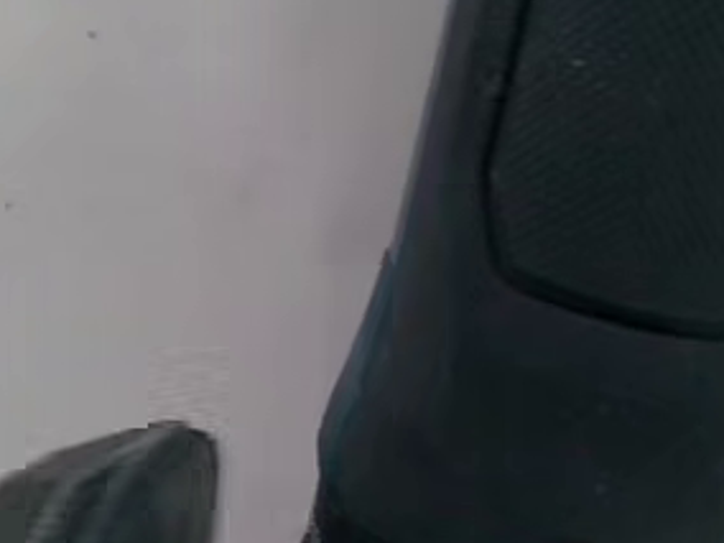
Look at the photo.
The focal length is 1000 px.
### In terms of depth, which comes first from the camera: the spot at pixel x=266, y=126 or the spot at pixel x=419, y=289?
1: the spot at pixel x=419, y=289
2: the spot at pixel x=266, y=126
1

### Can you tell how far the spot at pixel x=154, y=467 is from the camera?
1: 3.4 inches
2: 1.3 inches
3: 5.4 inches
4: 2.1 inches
1

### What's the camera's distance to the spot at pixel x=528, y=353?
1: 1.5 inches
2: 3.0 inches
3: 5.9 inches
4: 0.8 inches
2

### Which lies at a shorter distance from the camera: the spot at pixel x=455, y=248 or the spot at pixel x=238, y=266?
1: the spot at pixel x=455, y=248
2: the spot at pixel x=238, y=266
1

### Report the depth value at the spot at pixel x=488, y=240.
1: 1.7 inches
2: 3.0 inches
2

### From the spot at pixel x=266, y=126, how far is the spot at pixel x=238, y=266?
0.6 inches

